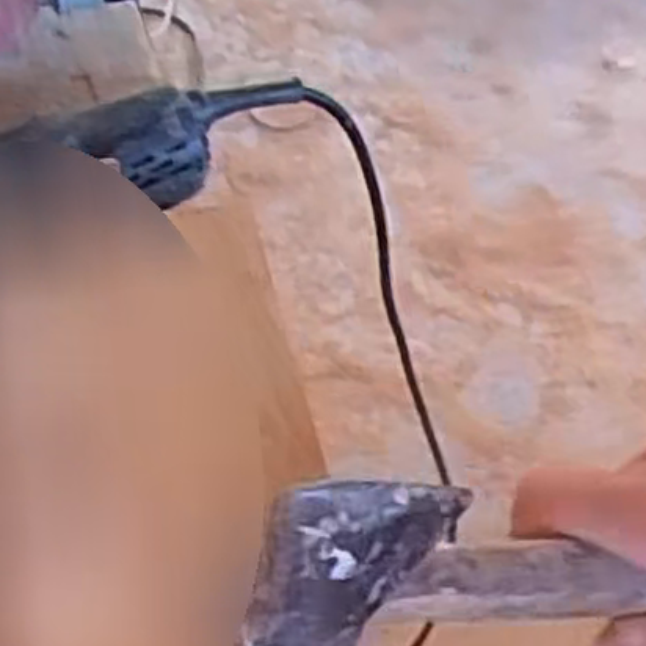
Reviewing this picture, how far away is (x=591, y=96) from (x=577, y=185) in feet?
0.504

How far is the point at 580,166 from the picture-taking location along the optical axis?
1512mm

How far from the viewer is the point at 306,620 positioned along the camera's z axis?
0.289 metres

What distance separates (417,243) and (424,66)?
292 millimetres

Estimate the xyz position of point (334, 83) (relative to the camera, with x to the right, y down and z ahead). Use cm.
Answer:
(1.4, -31.3, 150.5)

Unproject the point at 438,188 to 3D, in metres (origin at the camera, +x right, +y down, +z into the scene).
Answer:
(0.143, -0.168, 1.451)

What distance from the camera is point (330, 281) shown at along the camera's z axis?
1.355 m

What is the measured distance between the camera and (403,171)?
1462mm

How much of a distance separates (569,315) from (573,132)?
0.935ft

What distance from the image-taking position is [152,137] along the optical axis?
1.583 ft

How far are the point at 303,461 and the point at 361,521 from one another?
4.57 inches

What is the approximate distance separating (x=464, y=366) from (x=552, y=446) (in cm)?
13.1

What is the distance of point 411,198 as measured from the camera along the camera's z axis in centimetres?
143.5

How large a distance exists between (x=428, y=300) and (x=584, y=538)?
1043 mm

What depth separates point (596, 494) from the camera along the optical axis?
338 mm

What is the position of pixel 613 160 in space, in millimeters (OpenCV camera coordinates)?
(374, -210, 1522)

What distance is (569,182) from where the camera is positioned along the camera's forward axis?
1493mm

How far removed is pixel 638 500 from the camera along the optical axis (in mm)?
334
